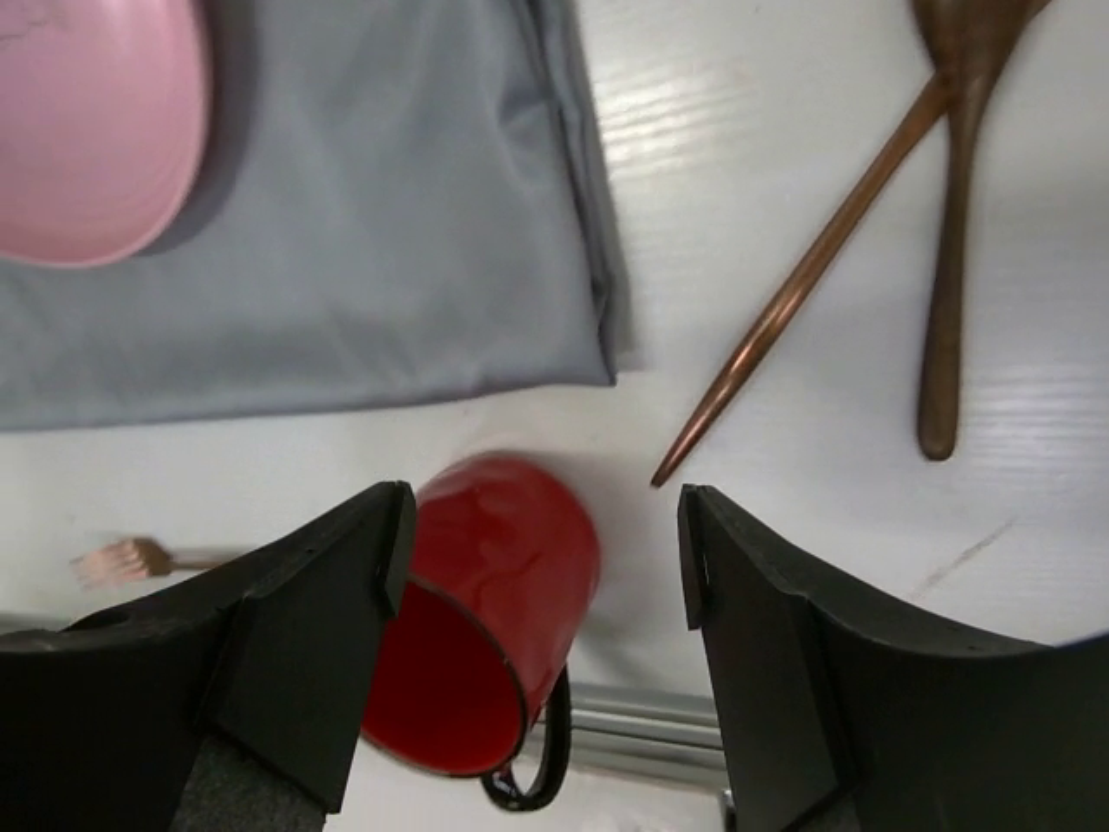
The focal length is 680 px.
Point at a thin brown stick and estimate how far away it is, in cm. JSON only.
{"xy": [806, 278], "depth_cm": 20.4}
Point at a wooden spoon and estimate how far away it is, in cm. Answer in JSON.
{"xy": [953, 226], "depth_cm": 18.4}
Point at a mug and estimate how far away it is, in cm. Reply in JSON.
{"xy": [477, 607], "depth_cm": 20.2}
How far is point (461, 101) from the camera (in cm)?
22.0
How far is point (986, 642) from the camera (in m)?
0.066
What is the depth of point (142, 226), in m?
0.277
